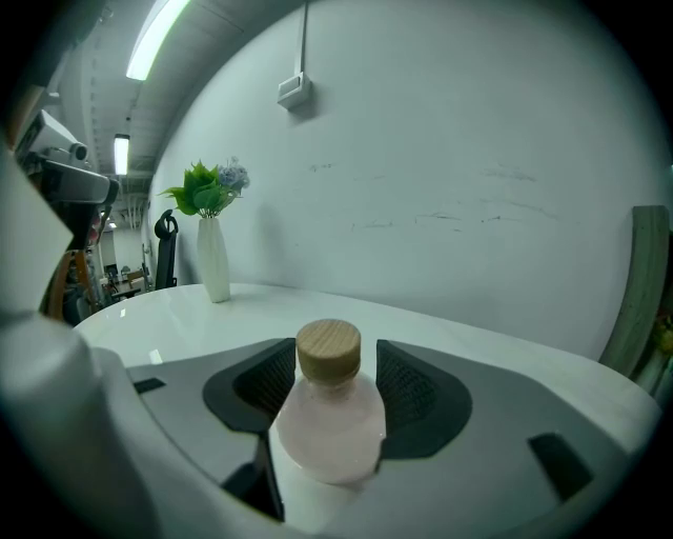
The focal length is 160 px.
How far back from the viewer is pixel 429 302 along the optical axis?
305 mm

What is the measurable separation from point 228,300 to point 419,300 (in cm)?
46.3

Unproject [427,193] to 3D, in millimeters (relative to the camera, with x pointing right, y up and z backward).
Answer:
(177, 143, -269)

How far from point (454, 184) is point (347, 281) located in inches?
12.13

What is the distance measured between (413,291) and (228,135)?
87.6 cm

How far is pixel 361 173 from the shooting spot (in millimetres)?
314

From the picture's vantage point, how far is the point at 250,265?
1.702 feet

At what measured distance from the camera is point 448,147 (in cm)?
22.9

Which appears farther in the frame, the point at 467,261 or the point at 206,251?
the point at 206,251

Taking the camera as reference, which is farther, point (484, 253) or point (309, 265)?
point (309, 265)

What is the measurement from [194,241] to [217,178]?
2.497 feet

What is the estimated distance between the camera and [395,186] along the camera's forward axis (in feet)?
0.957

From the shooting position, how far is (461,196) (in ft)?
0.796

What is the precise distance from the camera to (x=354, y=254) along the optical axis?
0.356 m

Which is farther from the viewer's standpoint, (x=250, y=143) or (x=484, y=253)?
(x=250, y=143)

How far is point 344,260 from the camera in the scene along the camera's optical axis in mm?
370

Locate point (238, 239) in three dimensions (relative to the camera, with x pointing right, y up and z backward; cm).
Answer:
(-36.3, 10.0, -52.7)
